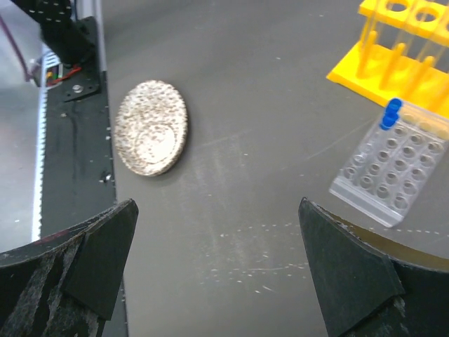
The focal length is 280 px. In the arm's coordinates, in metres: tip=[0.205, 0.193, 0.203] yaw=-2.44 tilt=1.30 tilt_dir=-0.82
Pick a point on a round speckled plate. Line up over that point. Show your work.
Round speckled plate: at (150, 133)
Spot straight below the gripper: (249, 254)
Gap right in the image ≈ -0.140 m
Gap up in the image ≈ 0.177 m
Image right, in the arm's axes = (cos(yaw), sin(yaw)) = (cos(-2.44), sin(-2.44)) = (-0.764, -0.645)
Image up, in the arm's axes = (-sin(yaw), cos(yaw)) = (0.645, -0.764)
Move = gap right × image right + gap up × image up = -0.140 × (-0.764, -0.645) + 0.177 × (0.645, -0.764) = (0.221, -0.045) m
Target = tip + move = (0.205, 0.193) + (0.221, -0.045) = (0.426, 0.148) m
Length of the move = √(0.221² + (-0.045)²) = 0.226 m
Lined up before moving (within 0.02 m)? 0.226 ≥ 0.02, so no
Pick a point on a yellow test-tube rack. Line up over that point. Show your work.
Yellow test-tube rack: at (381, 73)
Spot straight below the gripper: (249, 254)
Gap right in the image ≈ 0.188 m
Gap up in the image ≈ 0.224 m
Image right, in the arm's axes = (cos(yaw), sin(yaw)) = (cos(-2.44), sin(-2.44)) = (-0.764, -0.645)
Image up, in the arm's axes = (-sin(yaw), cos(yaw)) = (0.645, -0.764)
Move = gap right × image right + gap up × image up = 0.188 × (-0.764, -0.645) + 0.224 × (0.645, -0.764) = (0.001, -0.292) m
Target = tip + move = (0.205, 0.193) + (0.001, -0.292) = (0.206, -0.099) m
Length of the move = √(0.001² + (-0.292)²) = 0.292 m
Lined up before moving (within 0.02 m)? 0.292 ≥ 0.02, so no
